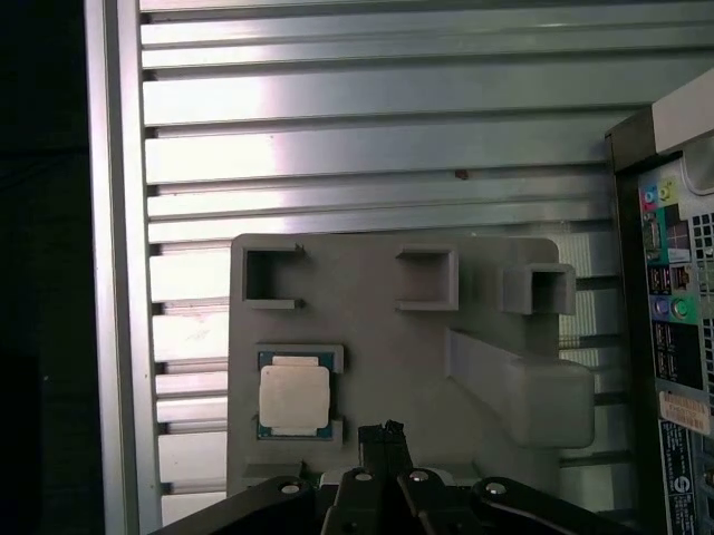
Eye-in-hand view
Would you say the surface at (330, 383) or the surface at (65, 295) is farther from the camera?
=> The surface at (65, 295)
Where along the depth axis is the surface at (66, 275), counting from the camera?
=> 112.5 centimetres
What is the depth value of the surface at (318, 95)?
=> 30.2 centimetres
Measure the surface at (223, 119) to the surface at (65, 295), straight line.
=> 106.3 centimetres
